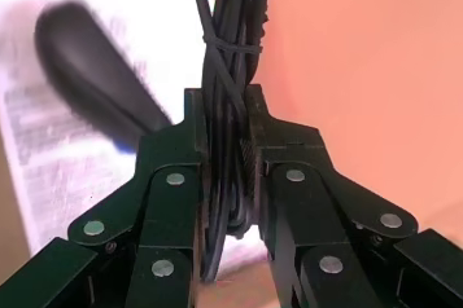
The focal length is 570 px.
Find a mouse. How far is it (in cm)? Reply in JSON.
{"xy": [90, 65], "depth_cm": 30.6}
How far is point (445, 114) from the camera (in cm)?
39.3
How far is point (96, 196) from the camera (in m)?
0.316
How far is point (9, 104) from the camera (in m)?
0.297
